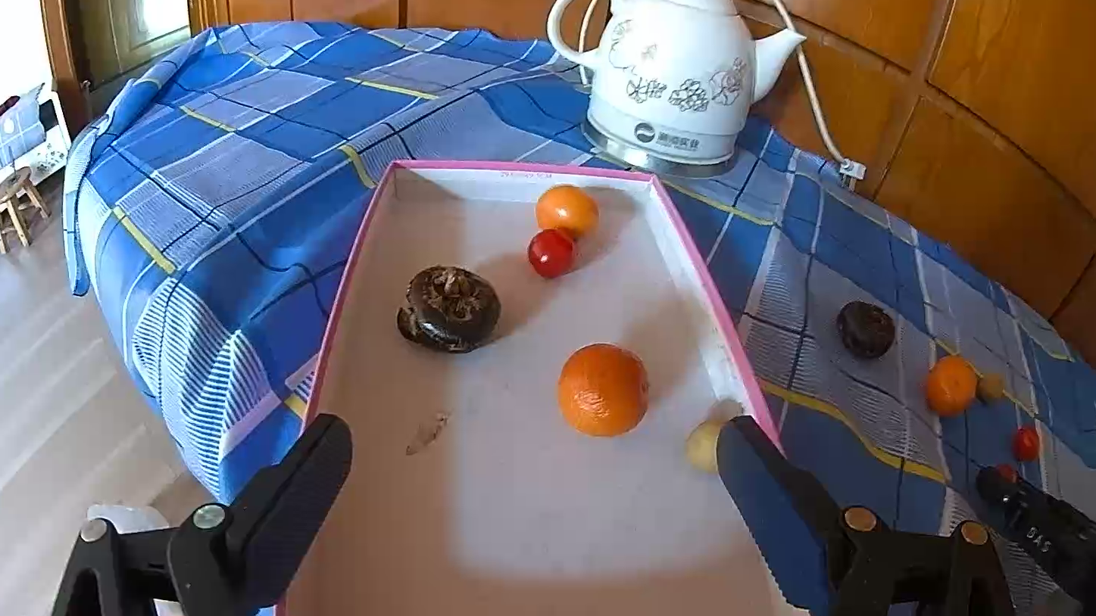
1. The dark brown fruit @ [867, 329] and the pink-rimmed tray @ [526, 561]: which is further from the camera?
the dark brown fruit
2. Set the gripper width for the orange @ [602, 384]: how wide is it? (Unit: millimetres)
roughly 36 millimetres
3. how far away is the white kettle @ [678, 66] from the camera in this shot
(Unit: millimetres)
roughly 329 millimetres
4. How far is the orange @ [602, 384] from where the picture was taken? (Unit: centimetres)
roughly 17.7 centimetres
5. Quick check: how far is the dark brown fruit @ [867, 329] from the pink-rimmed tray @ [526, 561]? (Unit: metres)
roughly 0.246 metres
